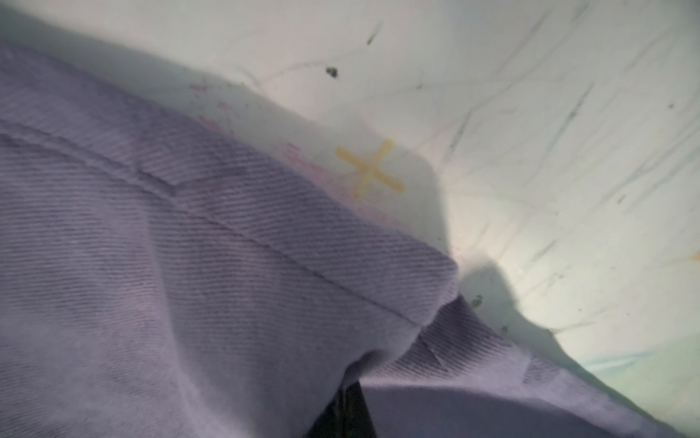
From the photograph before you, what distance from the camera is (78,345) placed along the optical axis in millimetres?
85

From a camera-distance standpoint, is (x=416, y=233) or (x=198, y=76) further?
(x=416, y=233)

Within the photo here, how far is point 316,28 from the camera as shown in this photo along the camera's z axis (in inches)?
2.45

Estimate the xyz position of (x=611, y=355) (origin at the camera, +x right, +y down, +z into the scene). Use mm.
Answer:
(131, 54, 119)

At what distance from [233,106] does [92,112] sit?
1.32 inches

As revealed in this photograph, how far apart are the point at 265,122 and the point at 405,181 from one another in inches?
1.78

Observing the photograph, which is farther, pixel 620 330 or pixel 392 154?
pixel 620 330

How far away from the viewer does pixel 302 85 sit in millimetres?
67

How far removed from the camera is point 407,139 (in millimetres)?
74

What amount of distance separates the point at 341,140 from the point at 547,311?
0.109m

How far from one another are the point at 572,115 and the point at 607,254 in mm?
57

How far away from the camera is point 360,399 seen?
0.077 meters

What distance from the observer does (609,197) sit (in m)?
0.087

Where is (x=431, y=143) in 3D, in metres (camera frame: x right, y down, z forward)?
(0.028, -0.026, 0.075)

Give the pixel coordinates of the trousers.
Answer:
[190, 265]

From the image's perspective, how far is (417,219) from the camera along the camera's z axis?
84mm

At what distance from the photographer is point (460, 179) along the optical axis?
80 mm
